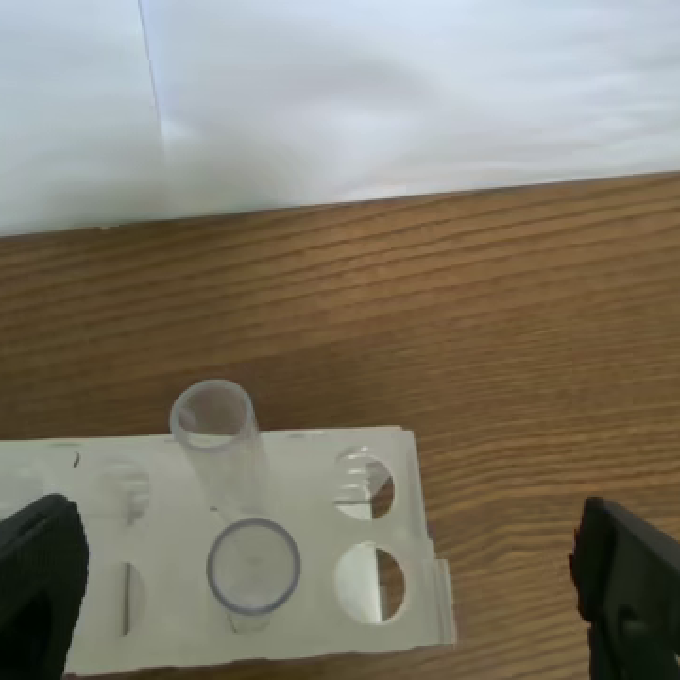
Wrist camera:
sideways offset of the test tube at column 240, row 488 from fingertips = Left by 2.6cm.
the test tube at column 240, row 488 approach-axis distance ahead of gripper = 4.3cm.
